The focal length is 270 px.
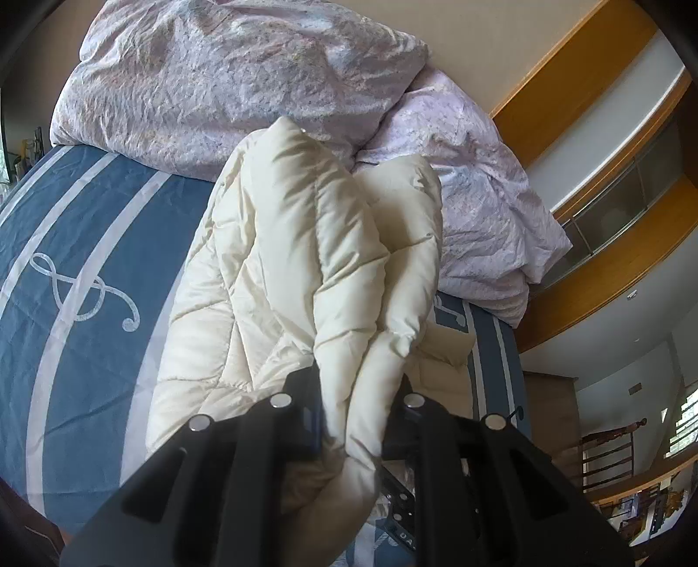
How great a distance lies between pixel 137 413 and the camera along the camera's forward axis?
18.3 centimetres

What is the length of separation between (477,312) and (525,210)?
26.5 centimetres

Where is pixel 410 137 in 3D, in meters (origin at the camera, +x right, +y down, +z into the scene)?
(0.099, -0.229, 0.364)

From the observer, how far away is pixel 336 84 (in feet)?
1.03

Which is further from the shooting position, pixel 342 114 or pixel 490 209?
pixel 490 209

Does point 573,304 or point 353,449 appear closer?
point 353,449

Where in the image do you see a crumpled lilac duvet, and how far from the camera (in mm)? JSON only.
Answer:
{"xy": [244, 83], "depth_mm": 278}

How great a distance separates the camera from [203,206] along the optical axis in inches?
13.76

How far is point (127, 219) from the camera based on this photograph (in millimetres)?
270

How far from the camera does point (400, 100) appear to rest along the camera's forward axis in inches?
14.31

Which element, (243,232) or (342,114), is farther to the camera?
(342,114)

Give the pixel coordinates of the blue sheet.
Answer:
(78, 271)

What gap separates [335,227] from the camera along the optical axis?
9.6 centimetres

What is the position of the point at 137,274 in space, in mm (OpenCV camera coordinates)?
(-253, -12, 250)

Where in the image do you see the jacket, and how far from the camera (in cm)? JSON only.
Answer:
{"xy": [314, 271], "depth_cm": 9.7}

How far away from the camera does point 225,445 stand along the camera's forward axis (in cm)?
6.0

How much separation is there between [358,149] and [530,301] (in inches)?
62.57

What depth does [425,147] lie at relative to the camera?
0.36m

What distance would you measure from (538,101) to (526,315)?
57.05 inches

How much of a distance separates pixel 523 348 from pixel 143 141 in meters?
1.90
